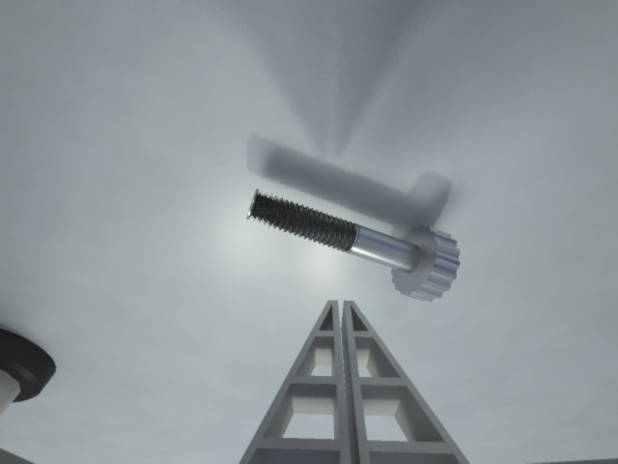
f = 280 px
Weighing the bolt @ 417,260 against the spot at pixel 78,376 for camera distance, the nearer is the bolt @ 417,260.
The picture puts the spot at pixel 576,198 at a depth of 15 centimetres.
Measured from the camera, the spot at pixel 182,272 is 18 centimetres away.
